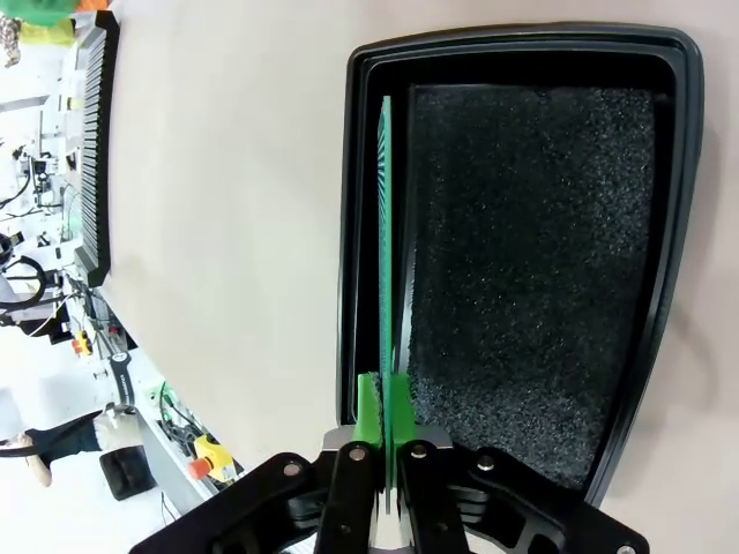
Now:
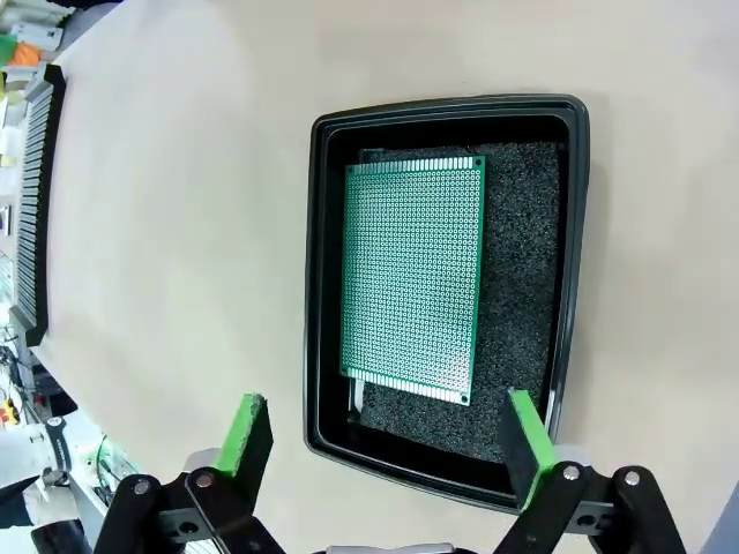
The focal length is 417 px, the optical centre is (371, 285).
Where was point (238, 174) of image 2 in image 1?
[279, 116]
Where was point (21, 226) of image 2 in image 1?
[83, 169]
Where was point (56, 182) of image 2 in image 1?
[113, 127]
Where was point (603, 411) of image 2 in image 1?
[675, 442]
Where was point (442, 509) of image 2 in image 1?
hidden
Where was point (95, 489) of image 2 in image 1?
[158, 422]
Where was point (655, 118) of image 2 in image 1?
out of view
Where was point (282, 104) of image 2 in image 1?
[323, 36]
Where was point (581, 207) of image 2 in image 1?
[687, 186]
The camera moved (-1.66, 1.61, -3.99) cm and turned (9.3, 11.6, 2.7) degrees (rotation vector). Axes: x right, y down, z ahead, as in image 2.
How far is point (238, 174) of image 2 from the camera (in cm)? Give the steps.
In image 1: (279, 116)
Lens distortion: too large to triangulate
Estimated depth ≈ 28.1 cm
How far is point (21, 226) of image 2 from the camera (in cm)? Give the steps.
In image 1: (83, 169)
Lens distortion: too large to triangulate
Estimated depth ≈ 59.2 cm
